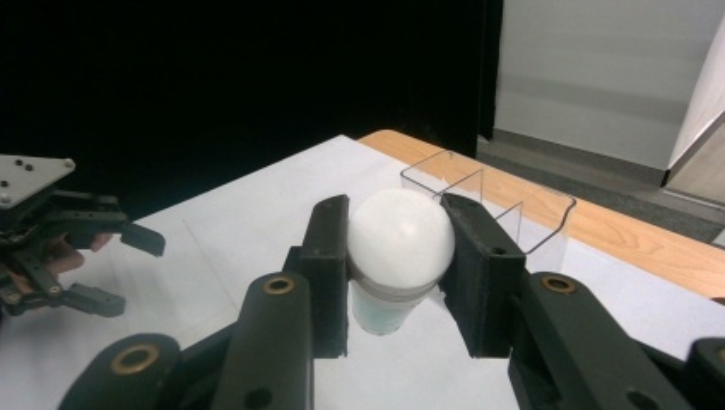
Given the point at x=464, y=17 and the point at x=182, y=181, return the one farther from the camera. the point at x=464, y=17
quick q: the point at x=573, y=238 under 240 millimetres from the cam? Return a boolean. false
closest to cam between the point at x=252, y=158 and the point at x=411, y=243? the point at x=411, y=243
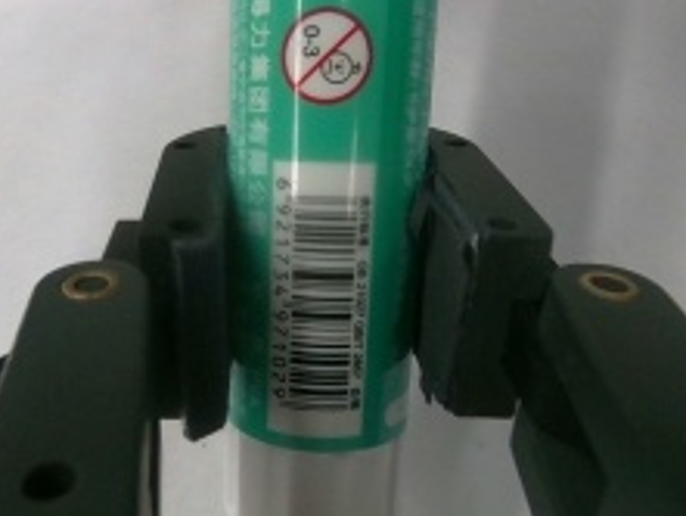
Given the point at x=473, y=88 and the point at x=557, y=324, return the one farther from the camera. the point at x=473, y=88
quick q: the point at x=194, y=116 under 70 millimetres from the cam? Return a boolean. false
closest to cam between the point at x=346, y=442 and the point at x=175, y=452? the point at x=346, y=442
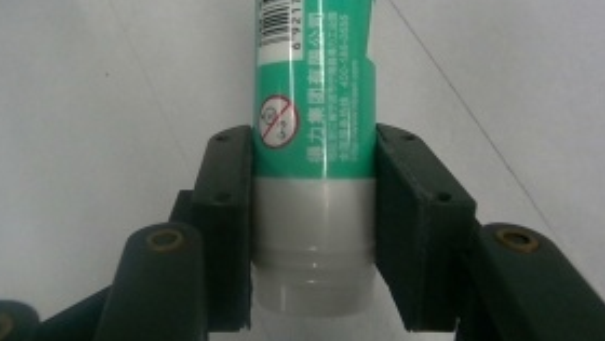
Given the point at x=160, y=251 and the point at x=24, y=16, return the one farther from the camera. the point at x=24, y=16
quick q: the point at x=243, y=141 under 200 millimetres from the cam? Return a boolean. true
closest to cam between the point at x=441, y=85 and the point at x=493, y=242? the point at x=493, y=242
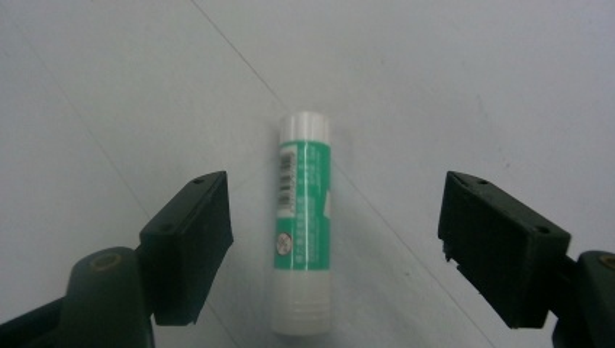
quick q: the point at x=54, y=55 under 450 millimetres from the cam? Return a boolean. true
